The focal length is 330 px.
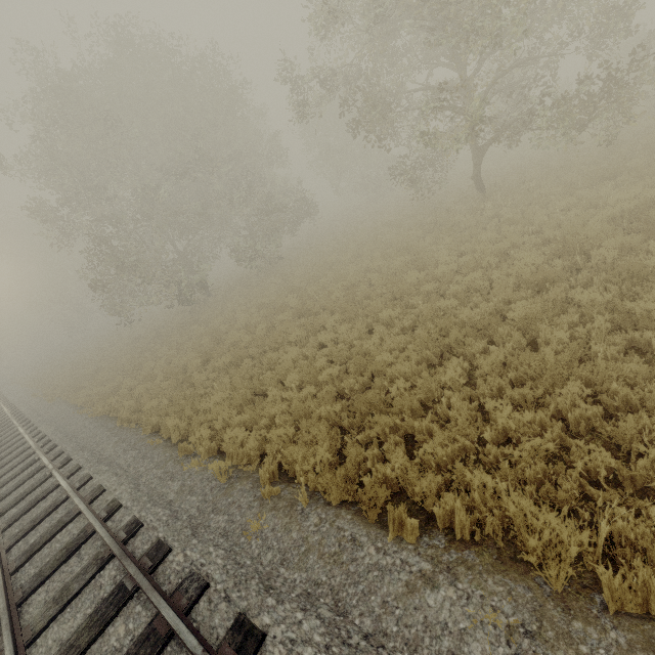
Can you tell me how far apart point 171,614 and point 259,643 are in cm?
130

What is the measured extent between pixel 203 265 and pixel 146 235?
924 centimetres

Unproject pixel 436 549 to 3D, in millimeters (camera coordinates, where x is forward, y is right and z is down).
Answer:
(3836, 1277, 2595)

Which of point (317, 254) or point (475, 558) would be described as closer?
point (475, 558)

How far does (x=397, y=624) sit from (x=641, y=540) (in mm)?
2546

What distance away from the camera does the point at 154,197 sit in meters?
21.5

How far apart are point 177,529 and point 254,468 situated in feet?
5.23

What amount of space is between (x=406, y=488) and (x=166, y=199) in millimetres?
24926

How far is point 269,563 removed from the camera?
4453mm

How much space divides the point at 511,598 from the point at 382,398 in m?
3.62

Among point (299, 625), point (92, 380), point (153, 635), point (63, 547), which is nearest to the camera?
point (299, 625)

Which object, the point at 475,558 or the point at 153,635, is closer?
the point at 475,558

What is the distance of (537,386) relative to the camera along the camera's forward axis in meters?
5.48

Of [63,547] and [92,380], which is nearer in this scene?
[63,547]

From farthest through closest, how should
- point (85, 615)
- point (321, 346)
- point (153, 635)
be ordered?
point (321, 346)
point (85, 615)
point (153, 635)

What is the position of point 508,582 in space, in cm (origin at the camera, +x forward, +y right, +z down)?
(326, 180, 254)

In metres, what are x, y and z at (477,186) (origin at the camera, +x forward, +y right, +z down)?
(16.52, 7.56, -7.10)

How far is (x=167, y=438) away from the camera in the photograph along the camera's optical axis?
31.0 feet

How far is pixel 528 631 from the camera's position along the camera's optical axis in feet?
9.33

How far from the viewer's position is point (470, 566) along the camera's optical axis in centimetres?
352

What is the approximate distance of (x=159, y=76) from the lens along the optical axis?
20.6 m

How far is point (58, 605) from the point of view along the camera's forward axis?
5.18 metres

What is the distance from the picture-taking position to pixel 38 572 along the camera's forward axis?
20.0ft
